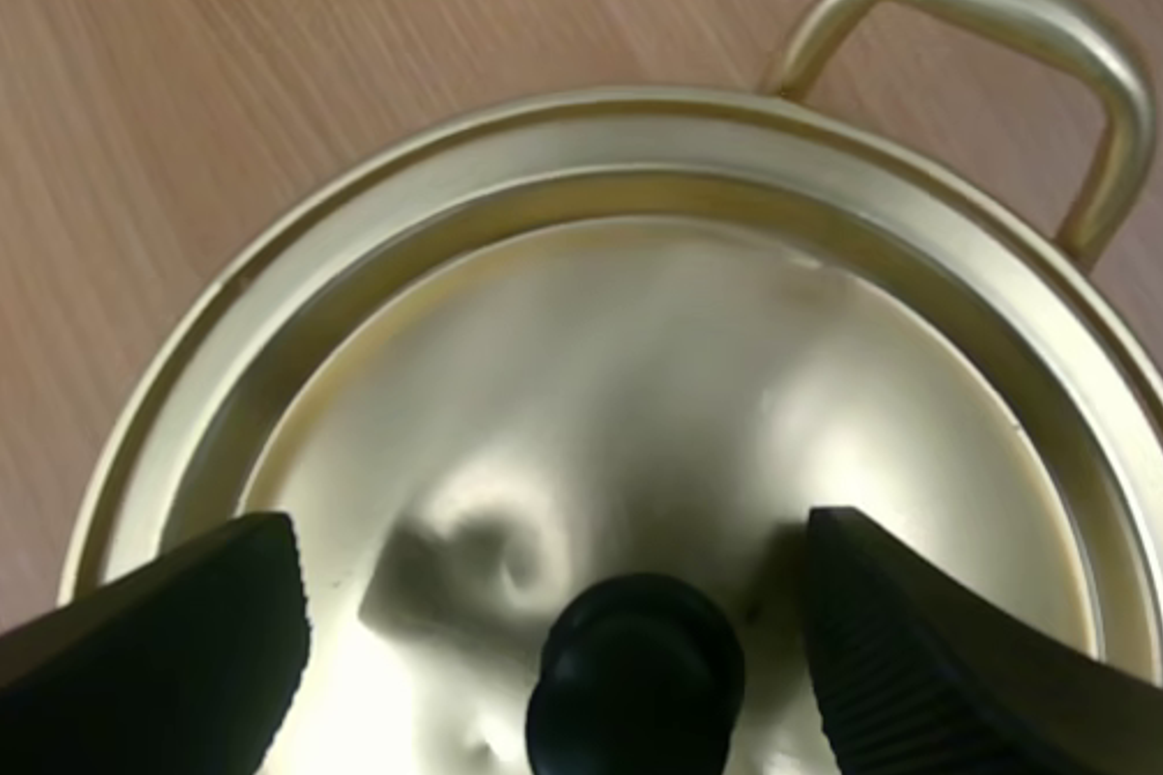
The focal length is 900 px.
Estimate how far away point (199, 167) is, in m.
0.224
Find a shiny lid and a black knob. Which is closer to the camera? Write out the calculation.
Shiny lid: pixel (657, 341), depth ~ 14.1 cm
Black knob: pixel (634, 699), depth ~ 11.1 cm
Compare the depths: 11.1 < 14.1
Closer: black knob
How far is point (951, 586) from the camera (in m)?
0.098
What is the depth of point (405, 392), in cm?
14.3
